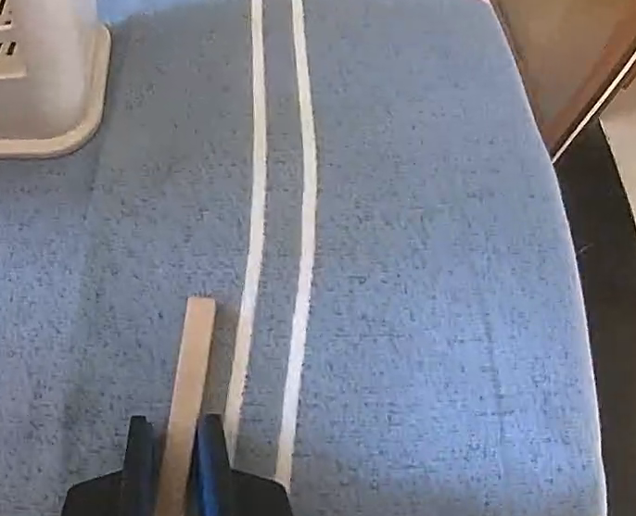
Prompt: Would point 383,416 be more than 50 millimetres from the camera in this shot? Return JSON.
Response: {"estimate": true}

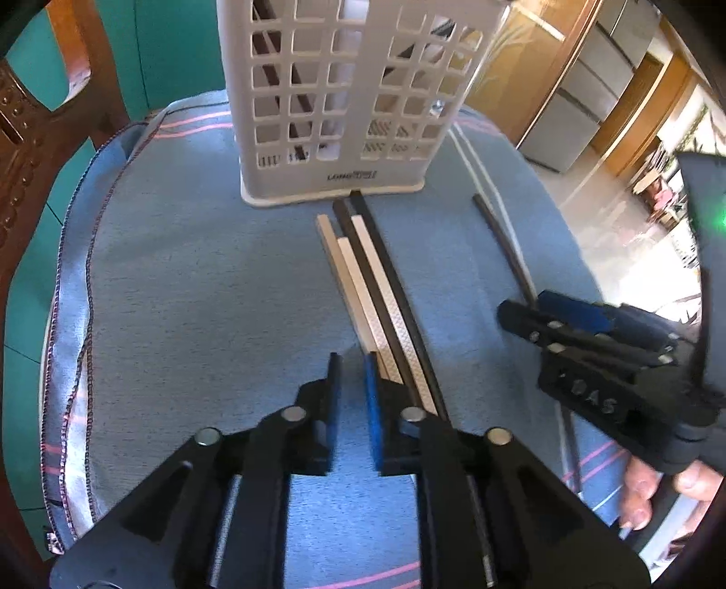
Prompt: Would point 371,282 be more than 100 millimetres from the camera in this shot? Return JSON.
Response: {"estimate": true}

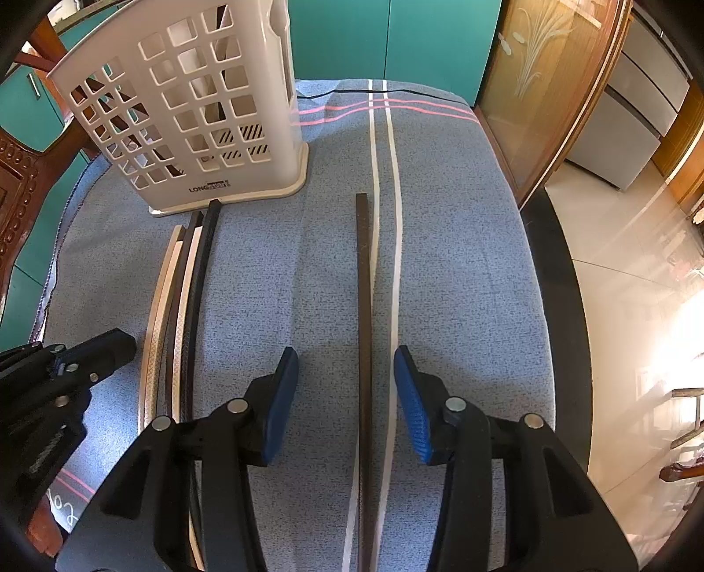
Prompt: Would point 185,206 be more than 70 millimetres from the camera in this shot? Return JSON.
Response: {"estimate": true}

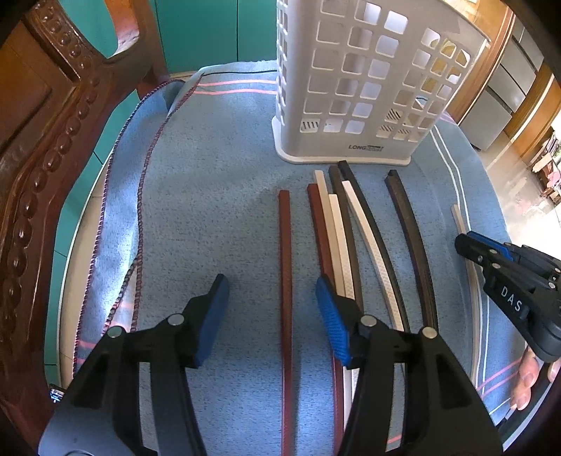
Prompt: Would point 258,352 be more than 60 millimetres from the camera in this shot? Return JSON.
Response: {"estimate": true}

